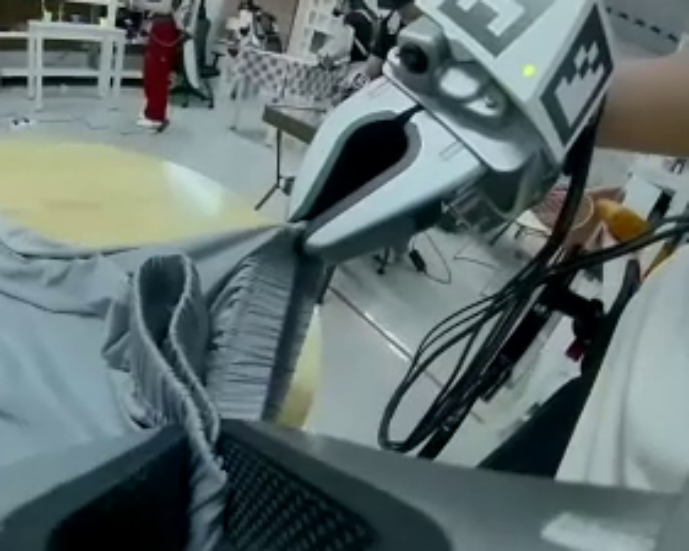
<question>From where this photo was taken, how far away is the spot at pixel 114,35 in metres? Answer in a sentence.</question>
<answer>Looking through the camera, the spot at pixel 114,35 is about 2.60 m away.</answer>
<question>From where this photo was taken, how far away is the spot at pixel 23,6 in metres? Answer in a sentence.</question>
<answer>Looking through the camera, the spot at pixel 23,6 is about 2.37 m away.</answer>
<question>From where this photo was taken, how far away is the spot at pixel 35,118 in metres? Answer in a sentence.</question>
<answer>Looking through the camera, the spot at pixel 35,118 is about 2.11 m away.</answer>
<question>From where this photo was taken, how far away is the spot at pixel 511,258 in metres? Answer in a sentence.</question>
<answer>Looking through the camera, the spot at pixel 511,258 is about 3.14 m away.</answer>
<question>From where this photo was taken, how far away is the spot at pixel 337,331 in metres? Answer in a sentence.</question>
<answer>Looking through the camera, the spot at pixel 337,331 is about 1.57 m away.</answer>
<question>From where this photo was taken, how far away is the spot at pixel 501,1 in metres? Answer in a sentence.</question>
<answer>Looking through the camera, the spot at pixel 501,1 is about 0.16 m away.</answer>
